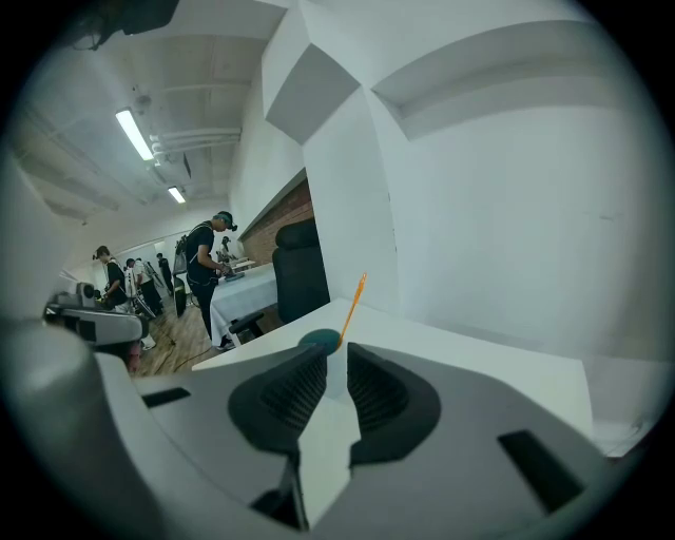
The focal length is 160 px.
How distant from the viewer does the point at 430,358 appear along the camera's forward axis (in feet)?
0.982

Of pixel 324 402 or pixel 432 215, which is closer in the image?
pixel 324 402

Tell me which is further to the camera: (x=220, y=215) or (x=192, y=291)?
(x=220, y=215)

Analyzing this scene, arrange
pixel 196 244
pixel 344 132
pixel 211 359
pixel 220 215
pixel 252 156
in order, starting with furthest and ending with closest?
pixel 220 215
pixel 252 156
pixel 196 244
pixel 344 132
pixel 211 359

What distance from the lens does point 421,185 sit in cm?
47.0

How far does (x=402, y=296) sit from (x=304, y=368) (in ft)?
1.438

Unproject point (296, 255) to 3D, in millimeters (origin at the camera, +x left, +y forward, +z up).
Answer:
(267, 999, 84)

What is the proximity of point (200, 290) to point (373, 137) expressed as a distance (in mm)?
1866

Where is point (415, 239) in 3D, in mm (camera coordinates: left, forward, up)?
(-240, 467, 91)

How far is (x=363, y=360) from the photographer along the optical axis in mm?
87

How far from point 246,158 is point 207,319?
1.967m

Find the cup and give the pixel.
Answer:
[319,340]

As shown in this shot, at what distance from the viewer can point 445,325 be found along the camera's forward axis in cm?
53.1

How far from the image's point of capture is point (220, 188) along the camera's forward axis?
3.535 metres

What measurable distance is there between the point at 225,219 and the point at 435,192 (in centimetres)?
204.0

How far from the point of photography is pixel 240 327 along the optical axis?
829mm

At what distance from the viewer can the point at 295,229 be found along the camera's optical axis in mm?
965

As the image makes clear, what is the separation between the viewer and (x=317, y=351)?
0.087 meters
